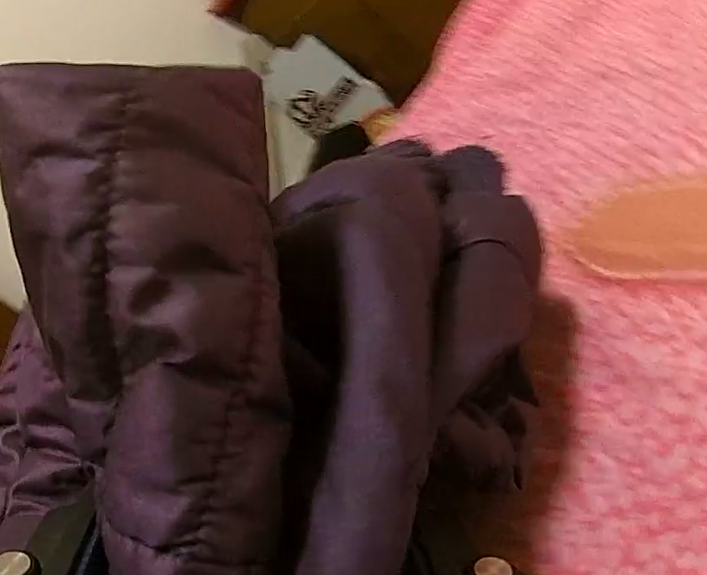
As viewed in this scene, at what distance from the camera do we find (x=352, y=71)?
5.129 ft

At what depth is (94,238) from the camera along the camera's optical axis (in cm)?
7.2

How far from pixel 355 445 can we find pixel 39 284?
0.057 m

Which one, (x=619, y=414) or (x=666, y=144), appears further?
(x=666, y=144)

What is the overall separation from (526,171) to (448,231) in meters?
0.098

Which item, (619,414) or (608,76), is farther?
(608,76)

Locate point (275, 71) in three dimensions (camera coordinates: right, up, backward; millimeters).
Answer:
(-229, 713, -1627)

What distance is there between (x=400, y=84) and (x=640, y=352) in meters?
1.559

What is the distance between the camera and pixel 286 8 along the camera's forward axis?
1459 mm

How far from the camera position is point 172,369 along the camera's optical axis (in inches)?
2.80

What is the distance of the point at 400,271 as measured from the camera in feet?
0.297

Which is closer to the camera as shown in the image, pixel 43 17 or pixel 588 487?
pixel 588 487

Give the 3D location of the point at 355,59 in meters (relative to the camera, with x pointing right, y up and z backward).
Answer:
(0.029, 0.705, -1.545)

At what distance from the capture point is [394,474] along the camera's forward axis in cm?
7.7

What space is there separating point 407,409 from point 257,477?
0.99 inches

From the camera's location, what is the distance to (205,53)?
63.14 inches

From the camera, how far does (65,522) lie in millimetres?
77

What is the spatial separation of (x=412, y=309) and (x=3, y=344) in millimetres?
1544

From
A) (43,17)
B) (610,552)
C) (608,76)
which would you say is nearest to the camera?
(610,552)

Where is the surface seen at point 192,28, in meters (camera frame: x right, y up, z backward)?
(-0.501, 0.886, -1.574)

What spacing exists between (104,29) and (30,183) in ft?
5.719

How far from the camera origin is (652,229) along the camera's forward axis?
0.458ft

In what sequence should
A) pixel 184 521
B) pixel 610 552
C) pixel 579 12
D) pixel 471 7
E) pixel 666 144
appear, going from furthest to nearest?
1. pixel 471 7
2. pixel 579 12
3. pixel 666 144
4. pixel 610 552
5. pixel 184 521
